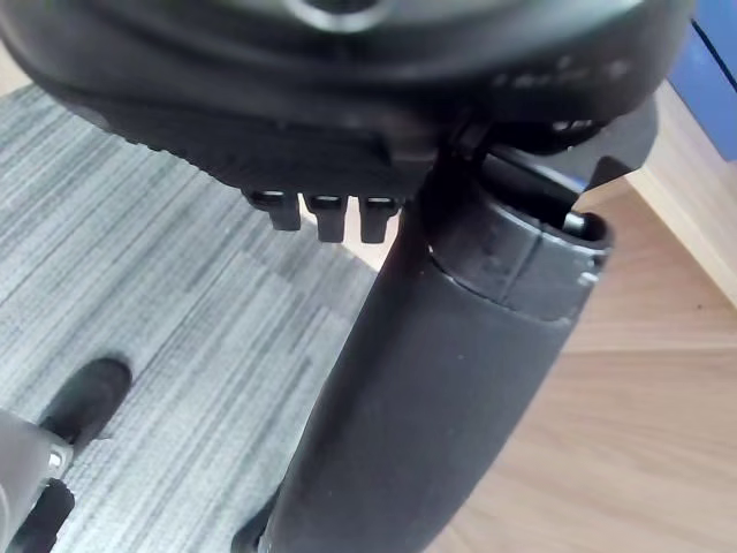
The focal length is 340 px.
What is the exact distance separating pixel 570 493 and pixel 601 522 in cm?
5.0

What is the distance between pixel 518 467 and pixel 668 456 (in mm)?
217

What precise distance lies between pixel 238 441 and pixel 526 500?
0.446 meters

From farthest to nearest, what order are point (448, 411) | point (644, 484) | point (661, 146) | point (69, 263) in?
point (69, 263)
point (644, 484)
point (661, 146)
point (448, 411)

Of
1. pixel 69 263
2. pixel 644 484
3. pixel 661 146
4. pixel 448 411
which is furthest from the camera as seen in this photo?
pixel 69 263

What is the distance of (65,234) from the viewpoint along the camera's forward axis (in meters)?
0.474

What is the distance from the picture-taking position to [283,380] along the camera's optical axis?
0.569m

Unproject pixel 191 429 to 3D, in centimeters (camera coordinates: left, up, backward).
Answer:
(27.9, -19.8, -50.6)

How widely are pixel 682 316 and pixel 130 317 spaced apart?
746 mm

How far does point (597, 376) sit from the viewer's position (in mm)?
505

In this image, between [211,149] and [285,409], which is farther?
[285,409]

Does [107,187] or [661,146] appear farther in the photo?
[107,187]

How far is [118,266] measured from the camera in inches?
19.49

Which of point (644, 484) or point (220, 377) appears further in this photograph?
point (220, 377)

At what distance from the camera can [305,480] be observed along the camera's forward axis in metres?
0.067

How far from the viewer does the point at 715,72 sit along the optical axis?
0.961ft

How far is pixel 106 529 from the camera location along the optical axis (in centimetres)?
44.8

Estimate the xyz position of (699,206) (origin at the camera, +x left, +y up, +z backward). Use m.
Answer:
(-0.278, 0.076, -0.300)

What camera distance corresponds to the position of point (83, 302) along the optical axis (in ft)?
1.550

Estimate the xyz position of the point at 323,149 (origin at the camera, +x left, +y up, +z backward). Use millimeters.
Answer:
(10, 25, -61)

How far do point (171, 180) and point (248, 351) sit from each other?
0.964 feet

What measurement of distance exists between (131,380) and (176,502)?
0.601 ft

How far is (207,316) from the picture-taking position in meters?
0.536
